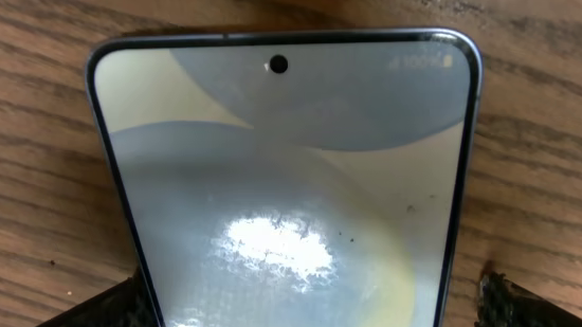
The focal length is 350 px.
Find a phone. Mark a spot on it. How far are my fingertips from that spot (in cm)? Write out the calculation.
Where the fingertips would meet: pixel (319, 293), depth ≈ 9.5 cm
Phone: pixel (287, 138), depth ≈ 7.2 cm
Forward = object depth - fingertip depth = 7.2 - 9.5 = -2.3 cm
Right of the fingertips ≈ -0.6 cm
Down from the fingertips ≈ -4.1 cm
Distance = sqrt(forward^2 + right^2 + down^2) = sqrt((-2.3)^2 + (-0.6)^2 + (-4.1)^2) = 4.7 cm
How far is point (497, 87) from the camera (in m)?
0.07
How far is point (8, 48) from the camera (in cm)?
7.1
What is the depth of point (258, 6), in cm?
6.8
